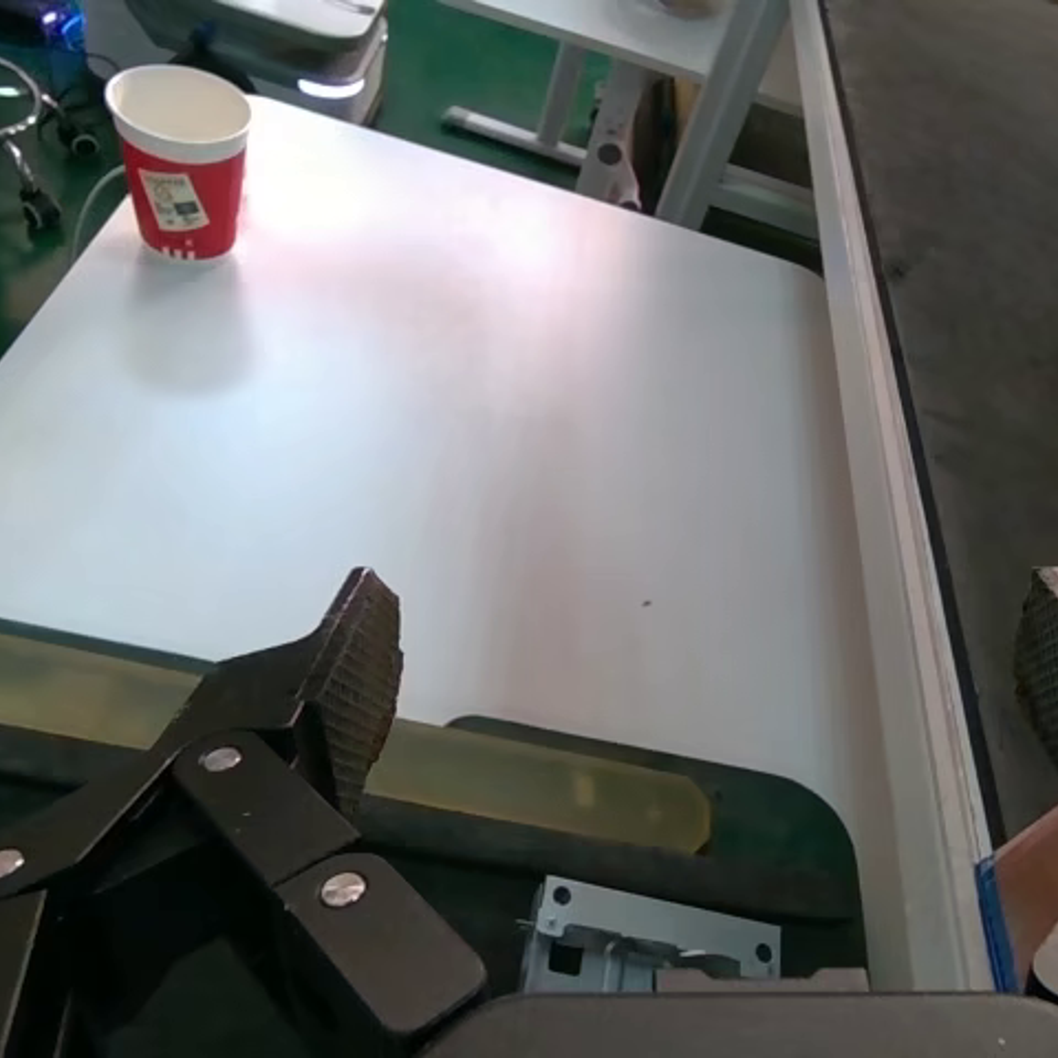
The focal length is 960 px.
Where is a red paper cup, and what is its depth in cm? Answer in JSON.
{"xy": [184, 111], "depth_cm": 63.0}
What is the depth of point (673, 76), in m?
1.300
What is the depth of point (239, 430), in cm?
59.2
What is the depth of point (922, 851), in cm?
31.5
